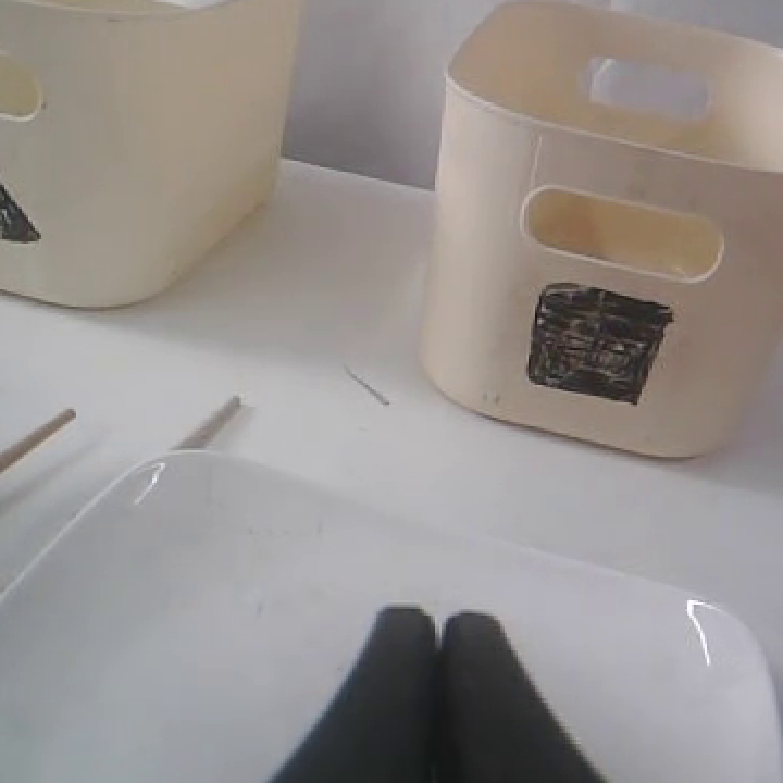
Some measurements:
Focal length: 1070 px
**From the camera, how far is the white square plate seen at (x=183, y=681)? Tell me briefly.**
About 33.2 cm from the camera.

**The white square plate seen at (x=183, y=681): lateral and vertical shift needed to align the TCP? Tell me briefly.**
Approximately 7.6 cm left and 12.6 cm down.

